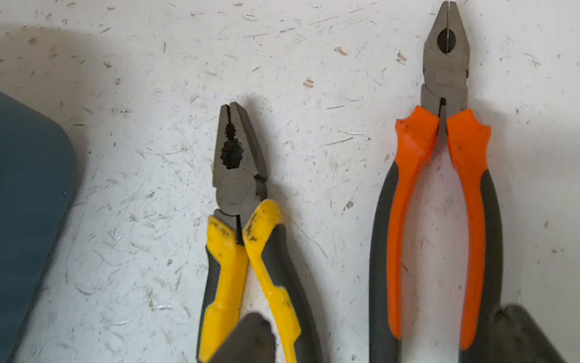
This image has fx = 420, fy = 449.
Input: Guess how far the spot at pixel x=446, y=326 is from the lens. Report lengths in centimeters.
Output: 18.2
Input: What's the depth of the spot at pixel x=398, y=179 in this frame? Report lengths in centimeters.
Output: 18.4
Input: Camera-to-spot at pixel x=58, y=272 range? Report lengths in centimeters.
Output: 25.5
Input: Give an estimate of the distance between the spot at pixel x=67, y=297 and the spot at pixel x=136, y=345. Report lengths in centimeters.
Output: 4.7
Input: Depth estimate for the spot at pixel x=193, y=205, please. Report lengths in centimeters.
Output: 23.7
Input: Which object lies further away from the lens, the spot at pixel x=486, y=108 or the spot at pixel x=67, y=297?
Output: spot at pixel x=67, y=297
